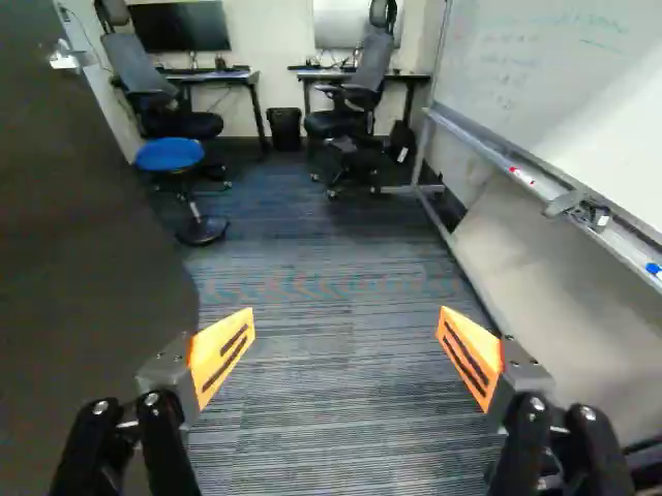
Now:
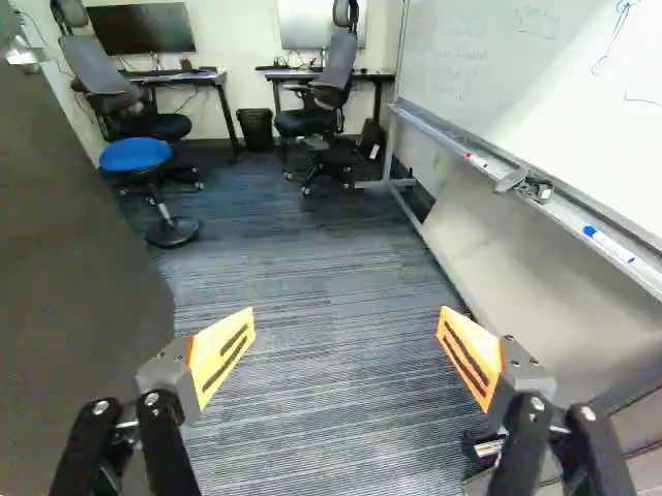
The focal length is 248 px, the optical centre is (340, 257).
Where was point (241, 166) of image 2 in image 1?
[268, 166]
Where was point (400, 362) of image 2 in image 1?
[424, 382]
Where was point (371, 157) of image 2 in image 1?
[399, 160]
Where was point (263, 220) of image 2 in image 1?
[287, 222]
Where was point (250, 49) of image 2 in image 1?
[283, 48]
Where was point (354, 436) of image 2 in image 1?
[372, 458]
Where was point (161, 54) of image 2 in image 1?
[198, 52]
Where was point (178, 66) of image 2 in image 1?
[213, 65]
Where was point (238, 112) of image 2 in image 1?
[268, 111]
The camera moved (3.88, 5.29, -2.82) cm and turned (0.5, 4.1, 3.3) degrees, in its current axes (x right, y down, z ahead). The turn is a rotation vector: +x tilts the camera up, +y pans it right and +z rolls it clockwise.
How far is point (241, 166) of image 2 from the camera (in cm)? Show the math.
Same point in image 1: (268, 166)
Lens distortion: small
Corrected for the turn = (268, 166) rotated by (-0.5, -4.1, -3.3) degrees = (243, 171)
Parallax in y = 171 − 166 = 5 px, too small to triangulate
Depth by eye ≈ 251.9 cm
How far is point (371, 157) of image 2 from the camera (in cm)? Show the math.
Same point in image 1: (399, 160)
Lens distortion: small
Corrected for the turn = (399, 160) rotated by (-0.5, -4.1, -3.3) degrees = (375, 161)
Parallax in x = 375 − 371 = 4 px, too small to triangulate
Depth by eye ≈ 265.6 cm
